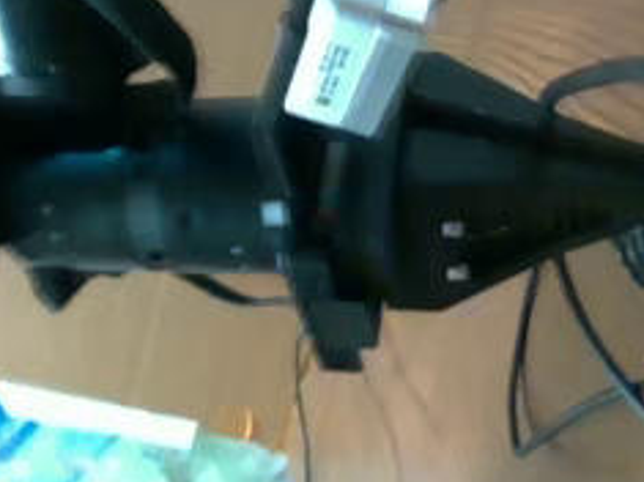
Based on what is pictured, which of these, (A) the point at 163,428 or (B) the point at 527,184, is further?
(A) the point at 163,428

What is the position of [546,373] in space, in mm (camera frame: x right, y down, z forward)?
(112, 67, 440)

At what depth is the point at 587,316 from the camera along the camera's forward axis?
41.4 cm

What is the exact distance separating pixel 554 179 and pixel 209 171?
0.325 feet

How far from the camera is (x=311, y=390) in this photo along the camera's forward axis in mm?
956

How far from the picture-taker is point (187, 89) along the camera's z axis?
27.8 cm

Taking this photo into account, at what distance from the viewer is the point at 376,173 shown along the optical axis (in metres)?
0.237

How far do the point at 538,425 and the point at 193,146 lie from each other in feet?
0.830

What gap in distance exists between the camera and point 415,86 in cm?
25.2

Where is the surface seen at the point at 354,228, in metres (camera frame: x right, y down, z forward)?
(0.009, -0.003, 0.236)

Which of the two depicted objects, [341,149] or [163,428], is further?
[163,428]

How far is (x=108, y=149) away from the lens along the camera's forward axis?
278 mm

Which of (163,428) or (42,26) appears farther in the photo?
(163,428)

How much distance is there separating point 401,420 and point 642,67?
1.044 feet

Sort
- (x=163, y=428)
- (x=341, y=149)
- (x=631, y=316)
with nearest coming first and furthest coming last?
(x=341, y=149) < (x=631, y=316) < (x=163, y=428)

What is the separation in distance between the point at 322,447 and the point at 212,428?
0.736ft

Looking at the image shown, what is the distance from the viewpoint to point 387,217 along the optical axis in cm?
23.5

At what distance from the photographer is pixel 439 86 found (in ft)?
0.832

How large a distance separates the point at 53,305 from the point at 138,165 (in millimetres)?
71

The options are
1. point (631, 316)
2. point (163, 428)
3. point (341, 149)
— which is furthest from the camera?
point (163, 428)

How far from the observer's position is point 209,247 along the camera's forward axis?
0.883 feet

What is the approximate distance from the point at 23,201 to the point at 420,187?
127 millimetres

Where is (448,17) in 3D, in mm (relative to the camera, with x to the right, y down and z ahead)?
(111, -196, 790)
